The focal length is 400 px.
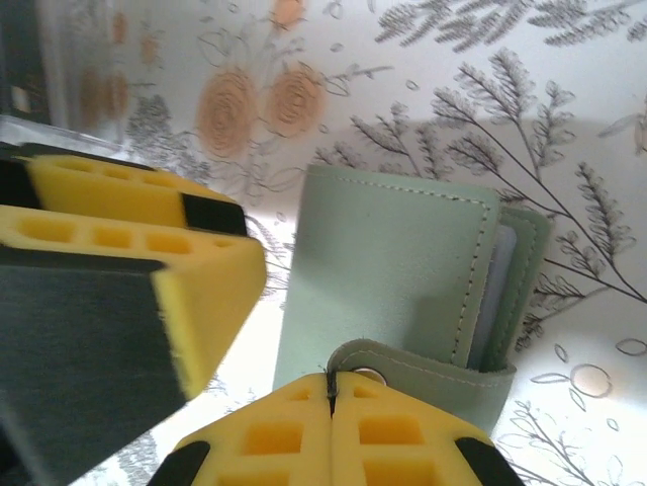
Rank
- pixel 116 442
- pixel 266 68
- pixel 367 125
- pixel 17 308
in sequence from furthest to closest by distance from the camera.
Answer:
1. pixel 266 68
2. pixel 367 125
3. pixel 116 442
4. pixel 17 308

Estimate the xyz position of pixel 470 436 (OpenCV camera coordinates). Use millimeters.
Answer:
(23, 31, 62)

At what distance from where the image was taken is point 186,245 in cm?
9.6

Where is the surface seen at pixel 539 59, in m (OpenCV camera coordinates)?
(0.059, -0.051, 0.109)

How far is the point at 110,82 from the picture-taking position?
245 millimetres

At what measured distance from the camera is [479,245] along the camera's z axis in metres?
0.090

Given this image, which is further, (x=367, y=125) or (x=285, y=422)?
(x=367, y=125)

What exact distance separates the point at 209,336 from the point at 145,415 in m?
0.022

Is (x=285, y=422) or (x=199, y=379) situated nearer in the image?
(x=285, y=422)

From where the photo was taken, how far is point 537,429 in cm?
11.5

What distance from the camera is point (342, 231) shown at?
0.383 ft

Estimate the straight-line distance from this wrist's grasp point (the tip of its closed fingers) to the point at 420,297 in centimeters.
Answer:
3.2

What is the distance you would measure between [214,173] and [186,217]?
7.0 centimetres

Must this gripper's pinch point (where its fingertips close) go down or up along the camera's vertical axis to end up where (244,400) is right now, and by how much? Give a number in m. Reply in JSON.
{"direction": "down", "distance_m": 0.040}

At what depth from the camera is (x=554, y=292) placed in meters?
0.110

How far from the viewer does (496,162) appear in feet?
0.384

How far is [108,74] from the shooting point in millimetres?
246

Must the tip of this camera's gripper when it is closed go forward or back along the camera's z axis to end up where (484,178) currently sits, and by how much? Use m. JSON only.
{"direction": "forward", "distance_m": 0.026}

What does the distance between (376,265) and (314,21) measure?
0.340ft

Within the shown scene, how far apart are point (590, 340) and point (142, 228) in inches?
4.72

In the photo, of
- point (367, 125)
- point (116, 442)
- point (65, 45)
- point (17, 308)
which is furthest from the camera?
point (65, 45)

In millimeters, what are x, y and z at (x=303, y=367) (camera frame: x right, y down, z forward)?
(-8, 41, 131)

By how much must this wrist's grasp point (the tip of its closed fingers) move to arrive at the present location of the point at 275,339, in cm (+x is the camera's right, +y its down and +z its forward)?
(-2.4, 0.7, 8.1)

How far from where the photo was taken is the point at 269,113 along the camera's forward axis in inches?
6.65

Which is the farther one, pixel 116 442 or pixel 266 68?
pixel 266 68

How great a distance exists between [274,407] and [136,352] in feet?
0.102

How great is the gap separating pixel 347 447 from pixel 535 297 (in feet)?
0.260
